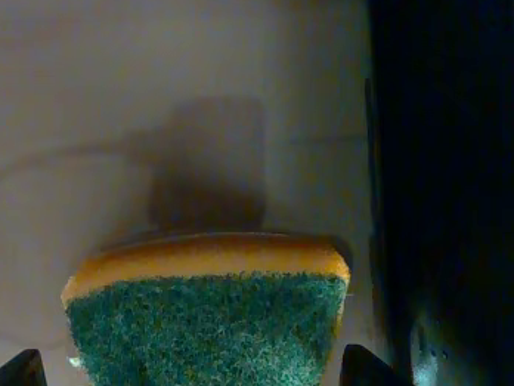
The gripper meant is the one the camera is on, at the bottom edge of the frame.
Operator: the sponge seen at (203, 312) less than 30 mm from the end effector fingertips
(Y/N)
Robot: Y
